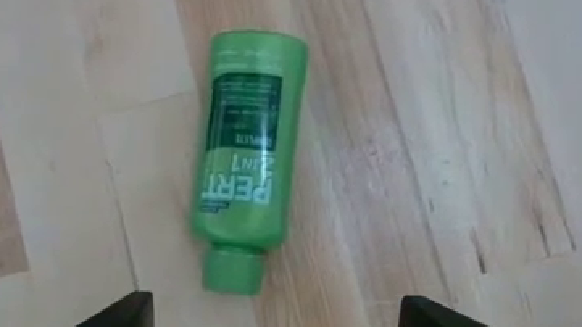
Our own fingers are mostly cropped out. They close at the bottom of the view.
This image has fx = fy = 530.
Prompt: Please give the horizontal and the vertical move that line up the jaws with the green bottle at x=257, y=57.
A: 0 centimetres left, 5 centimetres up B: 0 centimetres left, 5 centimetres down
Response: A: 0 centimetres left, 5 centimetres up

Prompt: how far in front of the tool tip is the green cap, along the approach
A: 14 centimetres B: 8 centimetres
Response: B: 8 centimetres

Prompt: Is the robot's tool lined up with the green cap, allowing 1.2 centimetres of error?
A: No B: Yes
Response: A: No

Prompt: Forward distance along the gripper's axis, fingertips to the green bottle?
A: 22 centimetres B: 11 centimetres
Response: B: 11 centimetres

